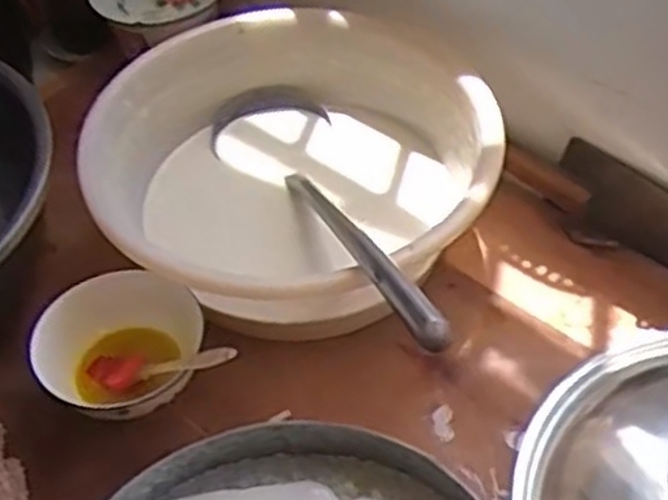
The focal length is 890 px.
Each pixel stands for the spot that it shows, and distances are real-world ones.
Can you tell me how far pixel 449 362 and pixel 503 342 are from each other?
0.054 meters

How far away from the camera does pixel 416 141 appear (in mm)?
958

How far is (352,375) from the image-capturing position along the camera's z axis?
76.4 centimetres

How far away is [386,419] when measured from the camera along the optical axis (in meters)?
0.744

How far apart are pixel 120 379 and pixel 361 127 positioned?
14.31 inches

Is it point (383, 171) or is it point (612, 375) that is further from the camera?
point (383, 171)

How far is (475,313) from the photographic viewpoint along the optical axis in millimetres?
796

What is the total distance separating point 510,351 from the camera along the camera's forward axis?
0.773m

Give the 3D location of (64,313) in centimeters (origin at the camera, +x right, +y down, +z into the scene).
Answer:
(-22.4, 5.3, 75.0)

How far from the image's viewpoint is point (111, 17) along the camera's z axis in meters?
1.074

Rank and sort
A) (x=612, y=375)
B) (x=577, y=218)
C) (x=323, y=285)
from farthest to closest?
(x=577, y=218)
(x=612, y=375)
(x=323, y=285)

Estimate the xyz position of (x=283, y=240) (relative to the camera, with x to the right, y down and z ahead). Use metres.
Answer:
(-0.049, -0.009, 0.855)

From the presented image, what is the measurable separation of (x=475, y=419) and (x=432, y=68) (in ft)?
1.177

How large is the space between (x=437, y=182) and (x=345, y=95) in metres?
0.172

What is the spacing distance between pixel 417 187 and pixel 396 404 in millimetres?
212

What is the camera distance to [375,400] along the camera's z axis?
29.52 inches

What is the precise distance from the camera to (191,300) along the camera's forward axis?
76.5cm

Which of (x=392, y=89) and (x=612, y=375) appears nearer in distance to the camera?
(x=612, y=375)

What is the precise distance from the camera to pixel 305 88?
94.5cm

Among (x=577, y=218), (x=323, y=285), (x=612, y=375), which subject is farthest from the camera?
(x=577, y=218)

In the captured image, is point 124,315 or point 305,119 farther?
point 305,119

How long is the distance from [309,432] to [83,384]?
209 mm

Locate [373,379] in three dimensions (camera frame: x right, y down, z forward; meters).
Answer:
(0.033, 0.110, 0.758)
